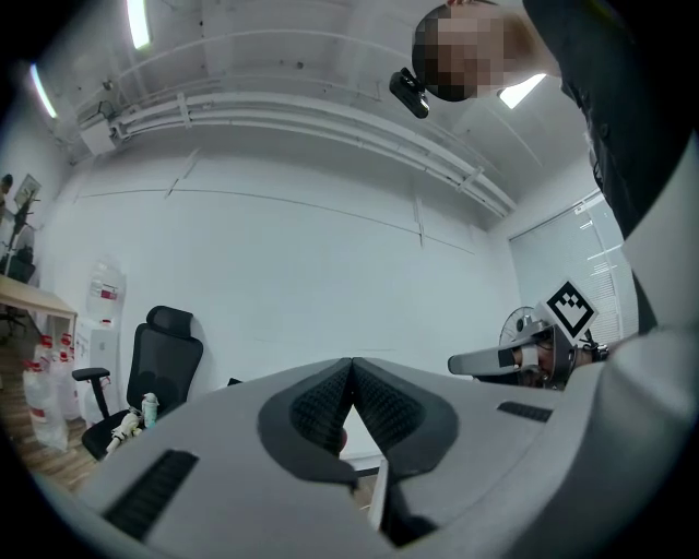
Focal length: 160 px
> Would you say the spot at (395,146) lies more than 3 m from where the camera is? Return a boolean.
False
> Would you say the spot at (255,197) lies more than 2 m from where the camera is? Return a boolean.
False
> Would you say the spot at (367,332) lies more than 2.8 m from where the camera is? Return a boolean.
False
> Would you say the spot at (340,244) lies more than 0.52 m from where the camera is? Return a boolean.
True
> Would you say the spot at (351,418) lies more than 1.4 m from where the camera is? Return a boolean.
False
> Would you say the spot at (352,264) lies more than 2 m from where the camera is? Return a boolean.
False
